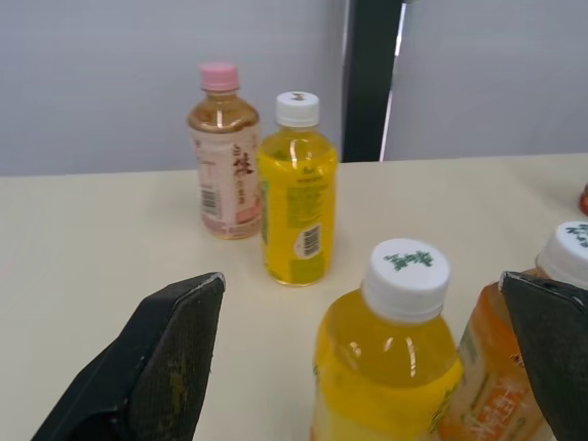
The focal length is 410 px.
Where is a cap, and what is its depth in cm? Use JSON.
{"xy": [406, 276], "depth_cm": 14.0}
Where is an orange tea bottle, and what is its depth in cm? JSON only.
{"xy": [494, 428], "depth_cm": 20.4}
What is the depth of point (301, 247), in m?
0.323
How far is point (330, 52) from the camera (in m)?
0.630
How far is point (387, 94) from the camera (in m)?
0.664
